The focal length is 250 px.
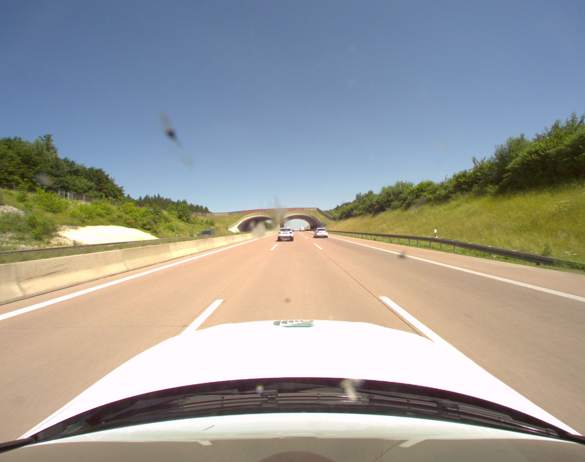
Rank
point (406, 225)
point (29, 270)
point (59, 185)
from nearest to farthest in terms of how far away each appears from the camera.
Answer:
point (29, 270), point (406, 225), point (59, 185)

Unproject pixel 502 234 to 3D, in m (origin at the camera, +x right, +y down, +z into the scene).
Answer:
(13.01, 0.19, 15.66)

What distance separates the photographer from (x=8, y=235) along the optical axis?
2829 cm

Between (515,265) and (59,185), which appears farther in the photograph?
(59,185)

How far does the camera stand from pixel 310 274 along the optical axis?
26.1 feet

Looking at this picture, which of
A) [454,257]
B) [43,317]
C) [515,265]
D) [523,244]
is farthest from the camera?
[523,244]

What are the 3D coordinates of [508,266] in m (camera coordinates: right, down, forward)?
(7.68, 1.24, 8.99)

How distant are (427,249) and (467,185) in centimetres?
2120

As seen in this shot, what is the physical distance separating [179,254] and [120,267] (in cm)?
455

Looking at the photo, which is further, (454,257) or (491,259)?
(454,257)

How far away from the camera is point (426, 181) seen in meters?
41.8

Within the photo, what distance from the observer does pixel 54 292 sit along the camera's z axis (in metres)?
6.17

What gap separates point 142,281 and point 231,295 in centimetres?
345

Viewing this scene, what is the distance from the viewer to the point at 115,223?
4918 cm

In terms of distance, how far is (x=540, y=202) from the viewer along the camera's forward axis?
16805 mm

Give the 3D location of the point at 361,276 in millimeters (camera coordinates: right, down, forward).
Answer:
(2085, 1344, 7587)

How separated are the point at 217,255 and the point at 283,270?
6586mm

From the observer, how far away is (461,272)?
7.94 m

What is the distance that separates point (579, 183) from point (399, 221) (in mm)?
21164

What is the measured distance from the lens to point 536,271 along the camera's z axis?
7.95 metres

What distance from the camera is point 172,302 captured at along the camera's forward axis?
5.18m

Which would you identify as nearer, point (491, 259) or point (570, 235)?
point (491, 259)

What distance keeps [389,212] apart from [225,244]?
35.8 m
